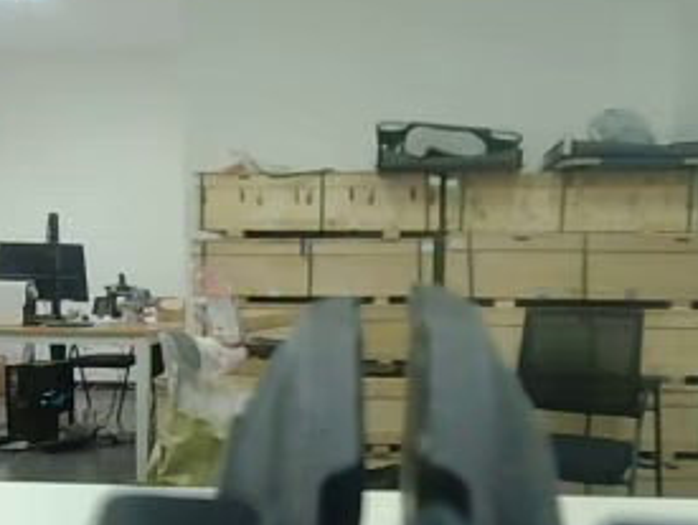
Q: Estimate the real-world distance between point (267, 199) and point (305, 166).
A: 0.29 metres
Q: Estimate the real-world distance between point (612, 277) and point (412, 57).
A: 1.33 metres
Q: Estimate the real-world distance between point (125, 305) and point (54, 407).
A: 0.71 metres
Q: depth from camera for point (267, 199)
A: 3.33 metres
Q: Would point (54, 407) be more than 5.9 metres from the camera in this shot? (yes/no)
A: no
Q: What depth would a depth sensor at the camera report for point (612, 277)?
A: 2.92 metres
